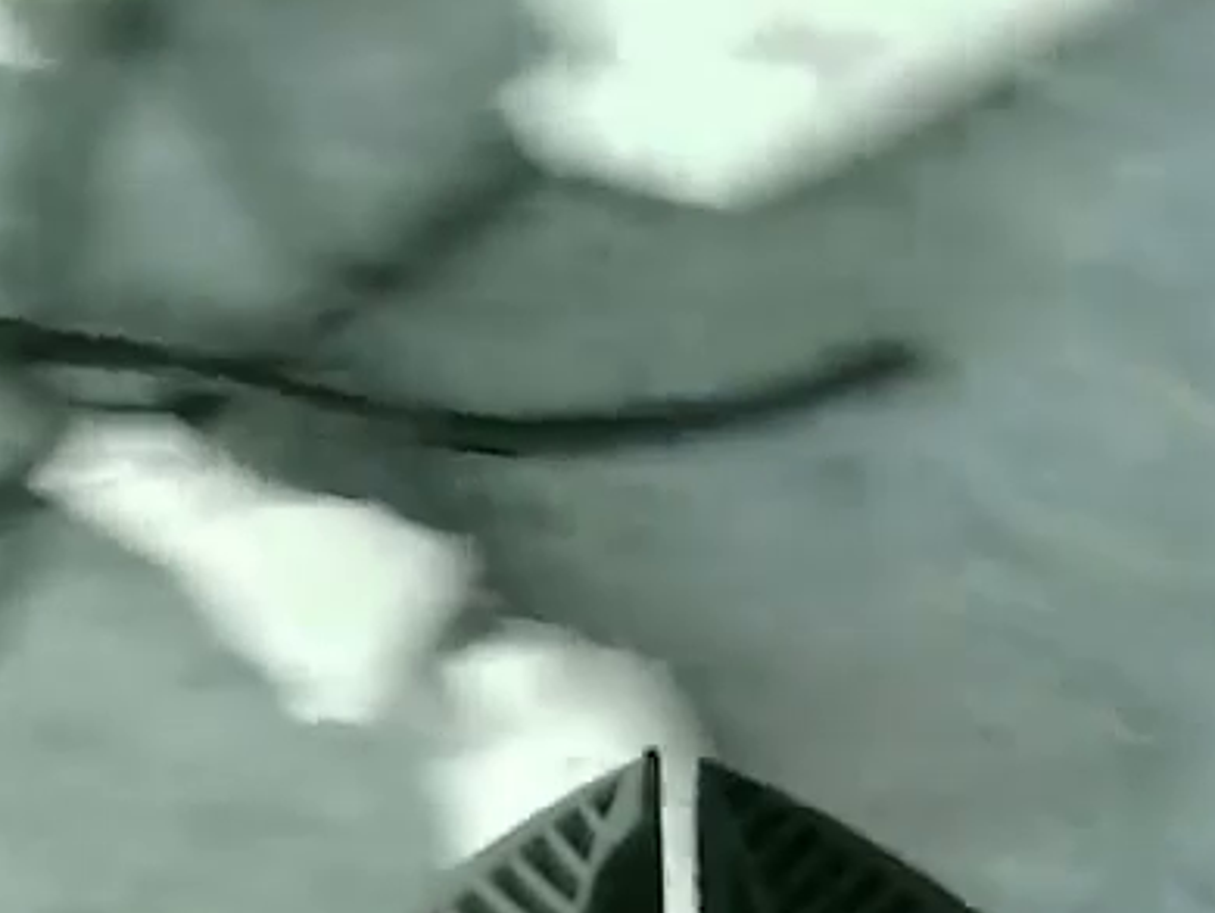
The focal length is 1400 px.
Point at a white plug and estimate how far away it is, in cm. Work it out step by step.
Position in the image: (328, 590)
Opposite edges: (37, 479), (429, 654)
Apparent span = sqrt((429 - 37)^2 + (654 - 479)^2) = 429 px
Physical span: about 4.9 cm
Distance from the camera = focal length * physical span / apparent span = 1400 * 4.9 / 429 = 16.0 cm
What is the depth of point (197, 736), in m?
0.17
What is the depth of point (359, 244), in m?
0.16
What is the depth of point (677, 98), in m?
0.14
